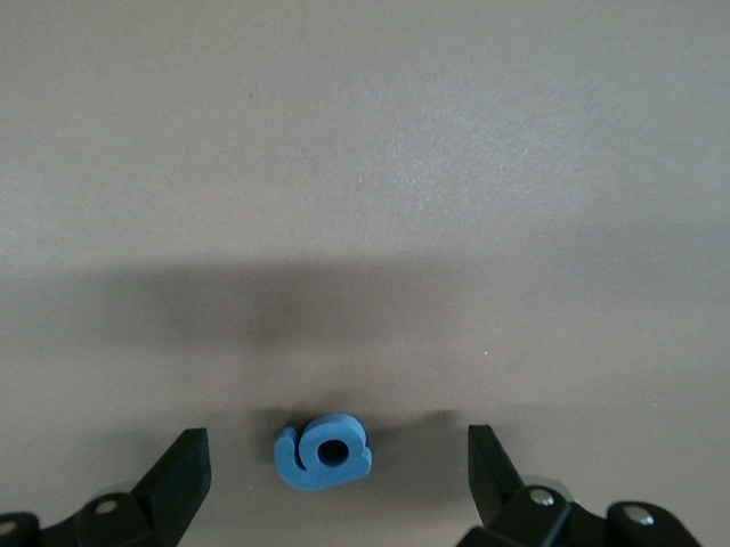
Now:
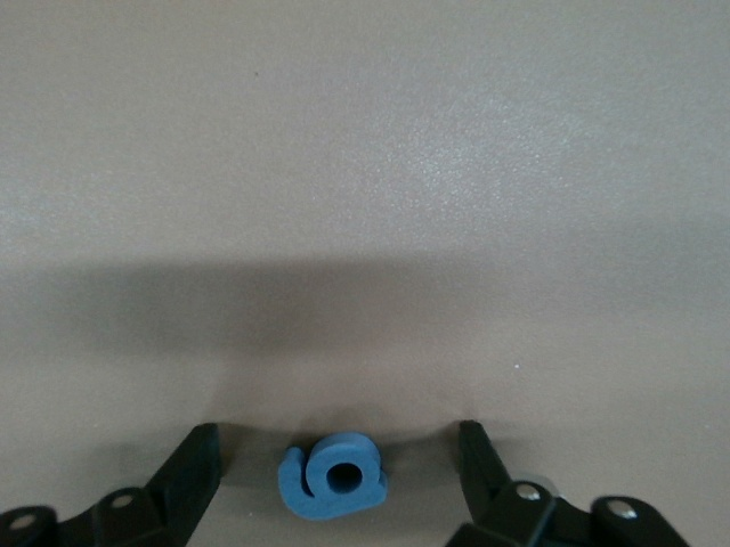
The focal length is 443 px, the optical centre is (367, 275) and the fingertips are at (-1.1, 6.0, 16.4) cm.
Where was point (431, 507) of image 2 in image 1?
[412, 479]
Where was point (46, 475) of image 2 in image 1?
[66, 455]
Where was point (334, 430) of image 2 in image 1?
[324, 411]
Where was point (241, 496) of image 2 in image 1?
[242, 470]
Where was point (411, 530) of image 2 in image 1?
[394, 500]
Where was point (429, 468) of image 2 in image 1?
[410, 444]
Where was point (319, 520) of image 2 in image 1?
[311, 491]
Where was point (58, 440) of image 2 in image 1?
[78, 423]
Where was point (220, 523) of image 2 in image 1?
[223, 495]
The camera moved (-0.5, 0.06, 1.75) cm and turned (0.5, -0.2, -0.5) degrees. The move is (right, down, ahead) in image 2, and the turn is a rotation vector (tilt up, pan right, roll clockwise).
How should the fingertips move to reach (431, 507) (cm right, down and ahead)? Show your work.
In image 1: (412, 479)
Lens distortion: small
With the camera's turn undone = (412, 479) rotated by (-0.5, 0.2, 0.5) degrees = (412, 484)
Shift in y = 484 - 507 = -23 px
Pixels from centre = 484 - 275 = 209 px
Depth = (focal length * move down - pixels from centre * move ahead) / shift = (443 * 0.06 - 209 * 1.75) / (-23) = (26.58 - 365.75) / (-23) = -339.17 / (-23) = 14.7 cm
Right of the camera = (x - centre x) * depth / focal length = (431 - 367) * 14.7 / 443 = 2.1 cm
Down from the camera = (y - centre y) * depth / focal length = (507 - 275) * 14.7 / 443 = 7.7 cm
From the fingertips = (right, down, depth) - fingertips = (2.1, 7.7, 14.7) - (-1.1, 6.0, 16.4) = (3.2, 1.7, -1.7) cm
Between the fingers? maybe
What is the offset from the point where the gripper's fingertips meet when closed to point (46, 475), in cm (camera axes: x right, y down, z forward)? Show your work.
In image 1: (66, 455)
Lens distortion: small
With the camera's turn undone = (66, 455) rotated by (-0.5, 0.2, 0.5) degrees = (66, 456)
Shift in x = 66 - 46 = 20 px
Pixels from centre = 66 - 367 = -301 px
Depth = (focal length * move right - pixels from centre * move ahead) / shift = (443 * (-0.5) - (-301) * 1.75) / 20 = (-221.5 - (-526.75)) / 20 = 305.25 / 20 = 15.3 cm
Right of the camera ~ -11.3 cm
Down from the camera ~ 7.0 cm
From the fingertips = (right, down, depth) - fingertips = (-11.3, 7.0, 15.3) - (-1.1, 6.0, 16.4) = (-10.2, 1.0, -1.1) cm
Between the fingers? no
